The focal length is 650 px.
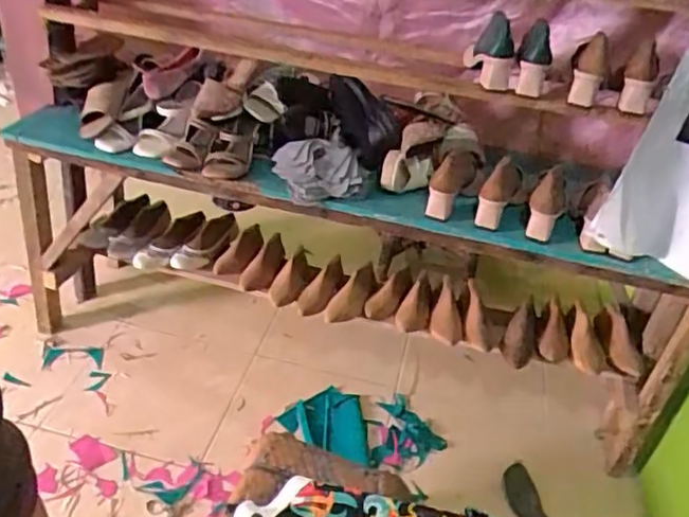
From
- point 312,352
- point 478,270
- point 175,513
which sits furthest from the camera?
point 478,270

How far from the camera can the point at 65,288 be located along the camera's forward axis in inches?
70.16

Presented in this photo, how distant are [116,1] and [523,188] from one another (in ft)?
3.091

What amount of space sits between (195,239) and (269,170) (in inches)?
17.31

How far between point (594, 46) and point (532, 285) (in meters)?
1.030

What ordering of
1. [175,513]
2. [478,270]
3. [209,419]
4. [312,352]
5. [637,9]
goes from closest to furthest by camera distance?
[637,9] < [175,513] < [209,419] < [312,352] < [478,270]

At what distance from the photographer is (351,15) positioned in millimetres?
1514

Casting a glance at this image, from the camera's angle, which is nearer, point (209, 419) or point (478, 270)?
point (209, 419)

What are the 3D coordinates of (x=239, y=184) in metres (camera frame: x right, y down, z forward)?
(-0.215, -0.151, 1.325)

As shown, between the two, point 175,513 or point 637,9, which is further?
point 175,513

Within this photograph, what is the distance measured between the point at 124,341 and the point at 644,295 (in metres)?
1.351

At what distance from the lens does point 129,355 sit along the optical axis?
1.691m

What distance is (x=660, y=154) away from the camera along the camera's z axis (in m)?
1.192

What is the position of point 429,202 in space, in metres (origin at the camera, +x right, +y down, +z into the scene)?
(0.171, -0.112, 1.306)

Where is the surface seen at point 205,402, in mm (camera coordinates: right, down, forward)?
(-352, 364, 1640)

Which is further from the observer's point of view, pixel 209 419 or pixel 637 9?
pixel 209 419

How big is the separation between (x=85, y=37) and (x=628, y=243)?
1.323 m

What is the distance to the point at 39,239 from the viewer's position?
1.604m

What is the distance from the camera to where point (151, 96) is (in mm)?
1411

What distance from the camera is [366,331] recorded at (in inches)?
70.00

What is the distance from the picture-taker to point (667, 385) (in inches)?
54.67

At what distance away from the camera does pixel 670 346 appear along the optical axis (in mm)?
1372

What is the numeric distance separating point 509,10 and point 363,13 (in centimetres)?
33.6
